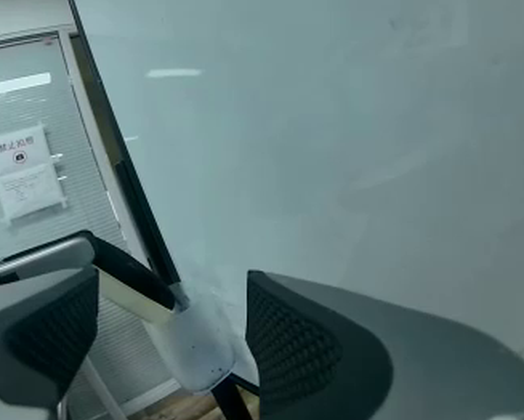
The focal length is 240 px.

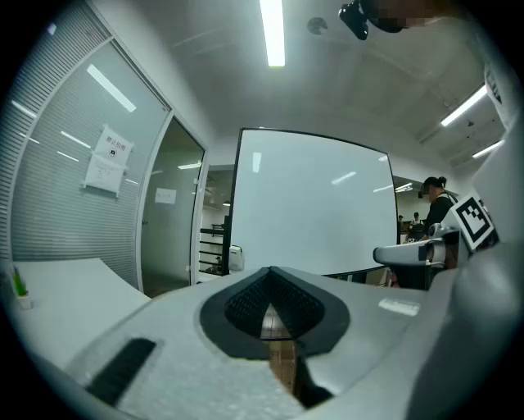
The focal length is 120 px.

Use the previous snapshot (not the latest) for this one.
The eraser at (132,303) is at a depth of nineteen centimetres.
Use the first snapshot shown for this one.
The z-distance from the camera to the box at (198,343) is twenty-two centimetres.
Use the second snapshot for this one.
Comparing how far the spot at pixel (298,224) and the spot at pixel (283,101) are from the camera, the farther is the spot at pixel (283,101).
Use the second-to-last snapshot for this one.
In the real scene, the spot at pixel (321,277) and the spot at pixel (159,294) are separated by fourteen centimetres, point to point.
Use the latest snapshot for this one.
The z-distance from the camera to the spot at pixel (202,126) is one hundred seventy-three centimetres.
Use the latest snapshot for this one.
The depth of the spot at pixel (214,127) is two hundred five centimetres.
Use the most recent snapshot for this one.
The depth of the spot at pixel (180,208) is one hundred fifty-nine centimetres.
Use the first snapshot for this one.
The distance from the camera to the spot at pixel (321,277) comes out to sixteen centimetres.
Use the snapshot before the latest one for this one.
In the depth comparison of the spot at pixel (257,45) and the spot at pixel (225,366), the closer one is the spot at pixel (257,45).
